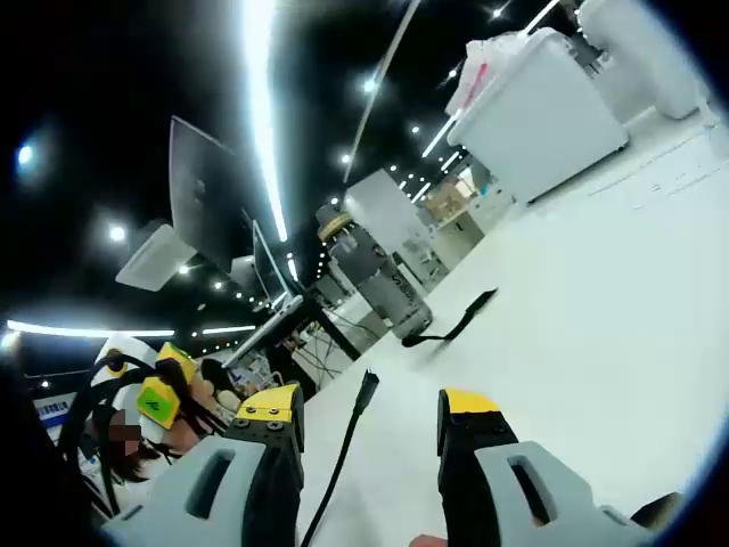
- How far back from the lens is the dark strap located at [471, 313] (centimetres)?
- 28.0 cm
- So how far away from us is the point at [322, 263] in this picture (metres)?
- 5.348 m
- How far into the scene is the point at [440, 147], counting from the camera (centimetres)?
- 515.6 cm
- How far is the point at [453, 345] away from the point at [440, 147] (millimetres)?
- 6029 mm
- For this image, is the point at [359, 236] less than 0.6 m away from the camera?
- yes
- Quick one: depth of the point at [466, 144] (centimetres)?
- 52.9 cm
